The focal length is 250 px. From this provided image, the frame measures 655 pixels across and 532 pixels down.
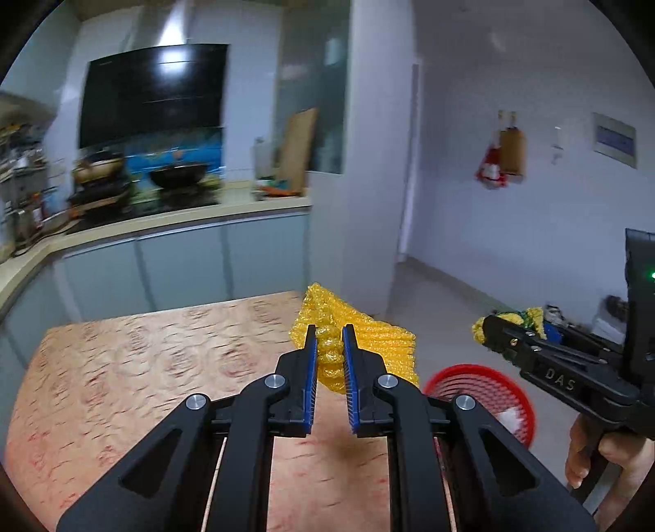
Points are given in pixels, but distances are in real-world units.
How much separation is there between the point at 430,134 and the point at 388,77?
57.19 inches

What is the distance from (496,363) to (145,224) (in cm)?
192.4

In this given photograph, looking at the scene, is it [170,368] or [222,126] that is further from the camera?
[222,126]

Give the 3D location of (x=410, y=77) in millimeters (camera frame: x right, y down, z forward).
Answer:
(351, -819, 783)

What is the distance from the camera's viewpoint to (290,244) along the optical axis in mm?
1138

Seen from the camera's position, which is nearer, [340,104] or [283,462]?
[283,462]

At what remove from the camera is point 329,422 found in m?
0.278

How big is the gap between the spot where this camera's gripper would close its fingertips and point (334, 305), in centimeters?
2.3

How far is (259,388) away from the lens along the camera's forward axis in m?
0.073

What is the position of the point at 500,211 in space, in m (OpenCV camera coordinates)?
(1.331, -0.465, 1.565)

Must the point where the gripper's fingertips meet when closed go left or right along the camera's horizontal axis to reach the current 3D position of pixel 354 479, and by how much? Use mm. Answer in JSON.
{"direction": "right", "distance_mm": 30}

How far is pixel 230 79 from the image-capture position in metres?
1.079

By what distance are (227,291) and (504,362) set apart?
162.8cm

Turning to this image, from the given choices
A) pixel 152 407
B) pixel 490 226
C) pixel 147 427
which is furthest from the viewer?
pixel 490 226

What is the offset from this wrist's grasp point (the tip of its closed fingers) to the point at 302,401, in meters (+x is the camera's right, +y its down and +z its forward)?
(-0.007, 0.006, -0.059)

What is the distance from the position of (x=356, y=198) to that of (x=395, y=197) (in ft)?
0.691

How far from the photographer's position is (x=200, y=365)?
13.42 inches

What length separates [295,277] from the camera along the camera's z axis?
123.1 centimetres

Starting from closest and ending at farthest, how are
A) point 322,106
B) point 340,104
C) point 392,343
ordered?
point 392,343
point 340,104
point 322,106

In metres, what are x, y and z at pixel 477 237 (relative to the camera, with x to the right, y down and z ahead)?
(1.232, -0.286, 1.797)

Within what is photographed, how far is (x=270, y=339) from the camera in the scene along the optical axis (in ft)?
1.374

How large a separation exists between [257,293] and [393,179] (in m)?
0.784

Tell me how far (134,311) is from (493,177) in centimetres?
229.1

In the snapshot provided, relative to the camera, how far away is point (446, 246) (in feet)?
6.866

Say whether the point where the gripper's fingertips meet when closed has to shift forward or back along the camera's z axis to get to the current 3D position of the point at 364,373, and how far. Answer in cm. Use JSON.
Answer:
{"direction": "back", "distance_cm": 4.6}

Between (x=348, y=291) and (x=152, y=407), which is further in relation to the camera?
(x=348, y=291)

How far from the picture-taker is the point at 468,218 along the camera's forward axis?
6.015 feet
